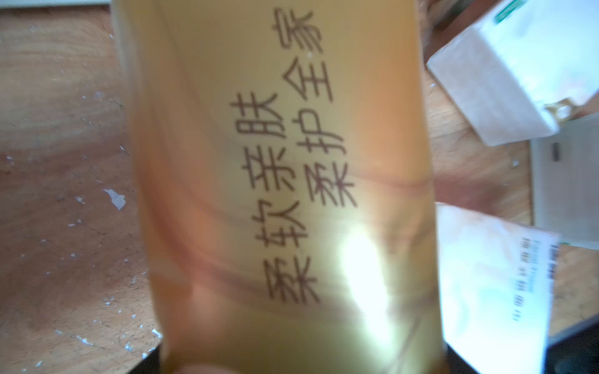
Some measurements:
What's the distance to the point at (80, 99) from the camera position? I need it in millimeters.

Approximately 160 millimeters.

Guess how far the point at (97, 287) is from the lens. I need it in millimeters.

Estimated at 155 millimeters.

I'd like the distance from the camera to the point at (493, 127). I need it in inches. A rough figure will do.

It's 7 inches away.

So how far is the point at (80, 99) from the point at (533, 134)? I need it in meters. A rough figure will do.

~0.34 meters

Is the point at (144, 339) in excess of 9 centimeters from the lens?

Yep.

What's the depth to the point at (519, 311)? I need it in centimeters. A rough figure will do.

The depth is 13 centimeters.

